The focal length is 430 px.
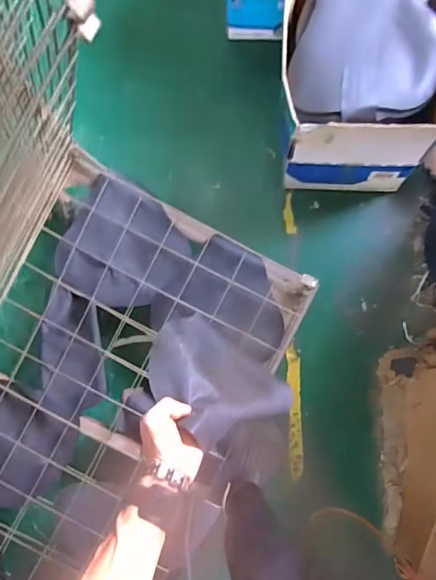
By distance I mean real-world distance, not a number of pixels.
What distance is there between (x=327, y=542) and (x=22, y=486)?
85.1 cm

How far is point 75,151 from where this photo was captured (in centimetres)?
119.7

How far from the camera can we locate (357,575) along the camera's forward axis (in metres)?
1.12

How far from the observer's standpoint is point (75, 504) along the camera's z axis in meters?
1.08

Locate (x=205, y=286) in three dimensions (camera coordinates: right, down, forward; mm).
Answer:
(-28, -4, 1114)

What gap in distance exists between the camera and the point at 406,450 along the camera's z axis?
1164mm

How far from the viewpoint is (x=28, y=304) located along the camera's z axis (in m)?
1.35

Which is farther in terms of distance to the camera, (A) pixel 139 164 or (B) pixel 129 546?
(A) pixel 139 164

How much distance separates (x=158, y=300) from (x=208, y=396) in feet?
2.00

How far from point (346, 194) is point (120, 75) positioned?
2.624 feet

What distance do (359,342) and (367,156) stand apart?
55.9 cm

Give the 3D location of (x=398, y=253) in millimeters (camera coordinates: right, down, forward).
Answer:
(557, -109, 1302)

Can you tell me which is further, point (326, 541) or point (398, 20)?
point (326, 541)

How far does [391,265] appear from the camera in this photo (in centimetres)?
130.9

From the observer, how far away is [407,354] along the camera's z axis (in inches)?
47.71

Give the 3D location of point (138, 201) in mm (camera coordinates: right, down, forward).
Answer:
(-199, -222, 1173)

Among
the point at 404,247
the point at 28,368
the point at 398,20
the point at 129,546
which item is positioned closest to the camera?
the point at 129,546

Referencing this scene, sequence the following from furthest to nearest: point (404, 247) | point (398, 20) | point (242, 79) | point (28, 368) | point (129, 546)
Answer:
1. point (242, 79)
2. point (404, 247)
3. point (28, 368)
4. point (398, 20)
5. point (129, 546)

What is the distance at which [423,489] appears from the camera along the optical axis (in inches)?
43.43

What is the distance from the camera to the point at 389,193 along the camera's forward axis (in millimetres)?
1296

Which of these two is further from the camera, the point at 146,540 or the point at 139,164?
the point at 139,164

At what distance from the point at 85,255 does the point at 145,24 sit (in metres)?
0.79

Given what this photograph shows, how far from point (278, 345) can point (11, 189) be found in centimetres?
73.4
